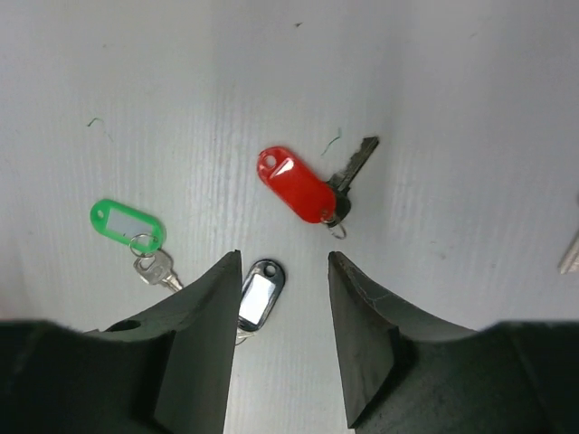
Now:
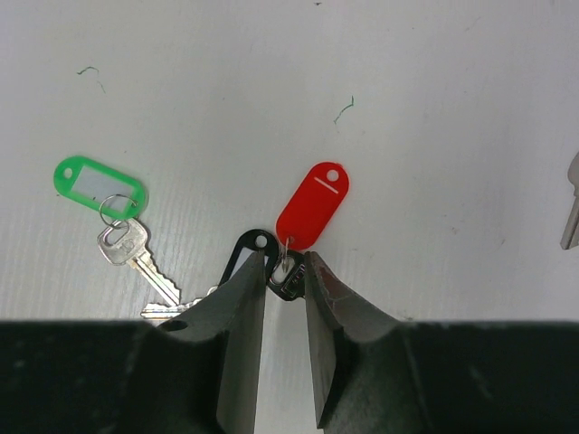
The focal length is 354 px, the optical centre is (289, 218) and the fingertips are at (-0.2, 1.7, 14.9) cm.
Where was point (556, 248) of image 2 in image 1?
[551, 272]
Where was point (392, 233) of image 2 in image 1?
[382, 259]
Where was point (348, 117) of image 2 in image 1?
[335, 149]
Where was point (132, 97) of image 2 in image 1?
[136, 144]
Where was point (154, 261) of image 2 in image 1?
[179, 281]
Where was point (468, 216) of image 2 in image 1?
[458, 243]
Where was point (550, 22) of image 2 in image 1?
out of view
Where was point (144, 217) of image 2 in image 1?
[165, 247]
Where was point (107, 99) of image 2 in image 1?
[115, 147]
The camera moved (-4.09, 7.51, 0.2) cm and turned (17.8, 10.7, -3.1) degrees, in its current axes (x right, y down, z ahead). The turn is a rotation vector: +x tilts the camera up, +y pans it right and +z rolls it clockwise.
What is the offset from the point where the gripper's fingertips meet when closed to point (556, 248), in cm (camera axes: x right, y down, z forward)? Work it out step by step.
Same point in image 1: (551, 272)
Lens distortion: small
Corrected for the turn = (551, 272) rotated by (-17.8, -10.7, 3.1) degrees = (474, 394)
Shift in y = 394 − 248 = 146 px
Pixels from centre = 394 − 218 = 176 px
Depth = (focal length × move down − pixels from centre × move ahead) ÷ shift = (354 × 7.51 − 176 × 0.2) ÷ 146 = (2658.54 − 35.2) ÷ 146 = 2623.34 ÷ 146 = 18.0 cm
Right of the camera ≈ 13.8 cm
Down from the camera ≈ 1.5 cm
Offset = (right, down, depth) − fingertips = (13.8, 1.5, 18.0) − (-0.2, 1.7, 14.9) = (14.0, -0.2, 3.1) cm
Between the fingers? no
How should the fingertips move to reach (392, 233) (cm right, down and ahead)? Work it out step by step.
Same point in image 1: (382, 259)
Lens distortion: small
Corrected for the turn = (382, 259) rotated by (-17.8, -10.7, 3.1) degrees = (313, 379)
Shift in y = 379 − 233 = 146 px
Pixels from centre = 379 − 218 = 161 px
Depth = (focal length × move down − pixels from centre × move ahead) ÷ shift = (354 × 7.51 − 161 × 0.2) ÷ 146 = (2658.54 − 32.2) ÷ 146 = 2626.34 ÷ 146 = 18.0 cm
Right of the camera = (x − centre x) × depth ÷ focal length = (392 − 289) × 18.0 ÷ 354 = 5.2 cm
Down from the camera = (y − centre y) × depth ÷ focal length = (233 − 218) × 18.0 ÷ 354 = 0.8 cm
Offset = (right, down, depth) − fingertips = (5.2, 0.8, 18.0) − (-0.2, 1.7, 14.9) = (5.4, -0.9, 3.1) cm
Between the fingers? no
